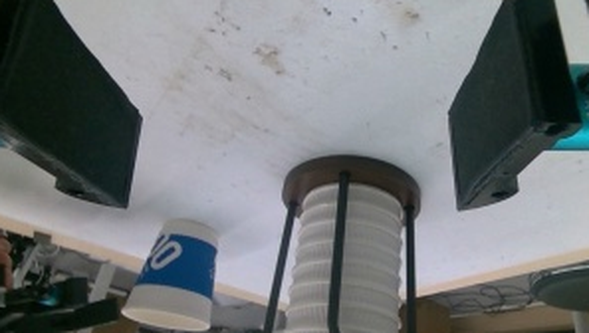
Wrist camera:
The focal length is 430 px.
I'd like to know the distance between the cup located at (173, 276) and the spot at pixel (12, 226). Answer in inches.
11 inches
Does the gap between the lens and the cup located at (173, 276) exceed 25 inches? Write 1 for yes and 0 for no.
0
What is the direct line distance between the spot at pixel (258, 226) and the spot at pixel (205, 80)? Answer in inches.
8 inches
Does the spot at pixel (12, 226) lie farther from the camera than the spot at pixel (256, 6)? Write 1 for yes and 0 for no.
1
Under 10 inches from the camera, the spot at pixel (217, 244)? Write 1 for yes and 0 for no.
0
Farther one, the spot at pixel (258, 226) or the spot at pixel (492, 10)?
the spot at pixel (258, 226)
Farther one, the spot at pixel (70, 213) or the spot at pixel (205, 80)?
the spot at pixel (70, 213)
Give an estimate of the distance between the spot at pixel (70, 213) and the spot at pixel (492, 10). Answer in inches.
17 inches
